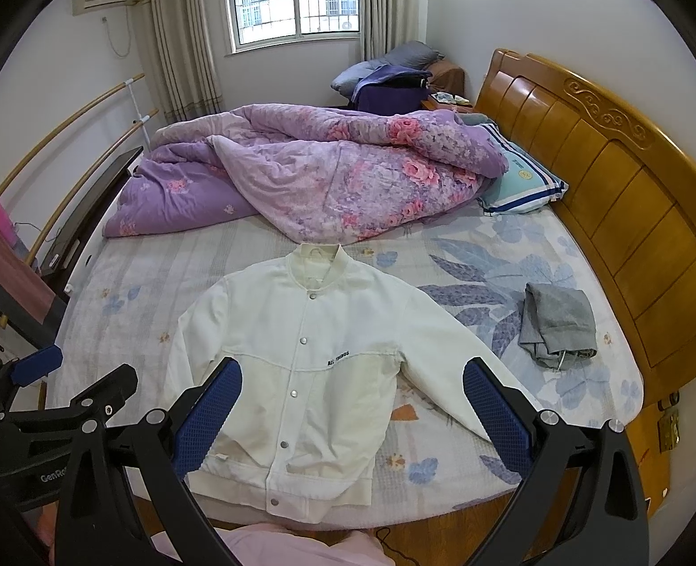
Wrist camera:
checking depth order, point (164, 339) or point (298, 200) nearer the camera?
point (164, 339)

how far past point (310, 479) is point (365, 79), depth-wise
126.1 centimeters

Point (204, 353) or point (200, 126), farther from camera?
point (200, 126)

